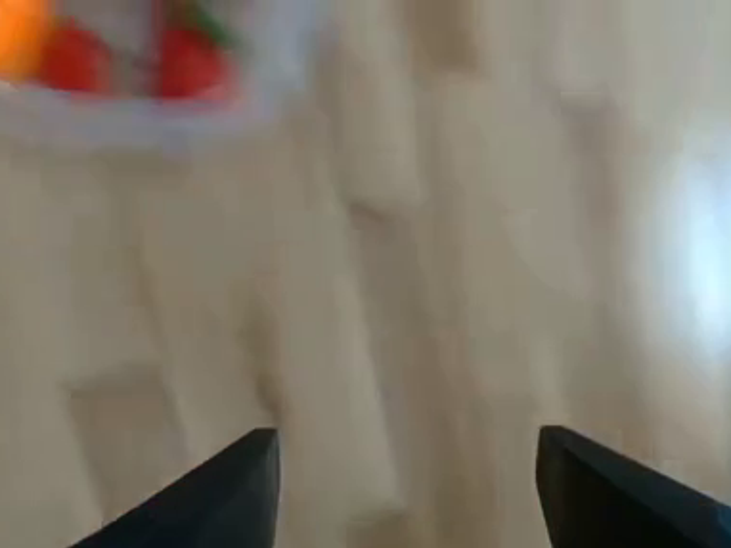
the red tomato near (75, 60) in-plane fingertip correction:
left: 0.12 m, up: 0.08 m
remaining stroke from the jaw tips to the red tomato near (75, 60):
0.16 m
